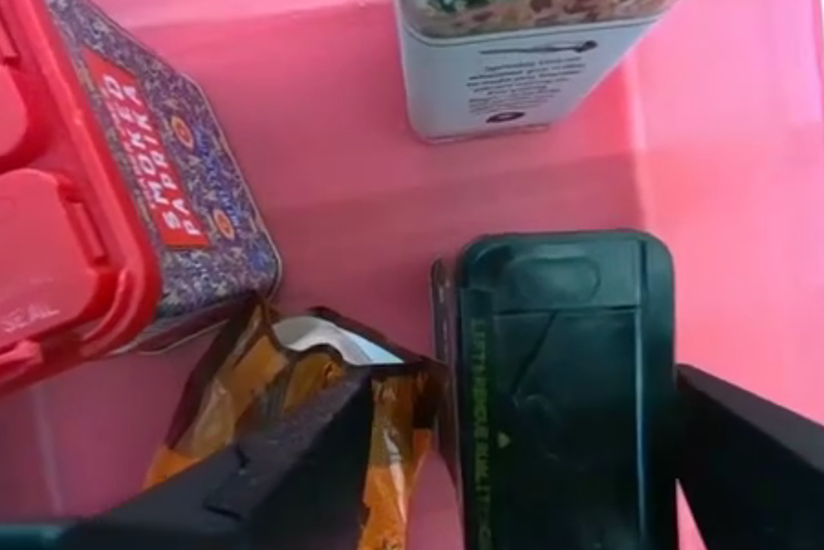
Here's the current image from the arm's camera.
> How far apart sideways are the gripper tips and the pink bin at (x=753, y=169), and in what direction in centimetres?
7.0cm to the right
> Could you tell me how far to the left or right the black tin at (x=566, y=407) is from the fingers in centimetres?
0.4cm to the right
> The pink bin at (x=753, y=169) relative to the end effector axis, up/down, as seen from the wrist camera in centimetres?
2.9cm up
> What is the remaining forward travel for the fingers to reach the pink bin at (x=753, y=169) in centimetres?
7.0cm
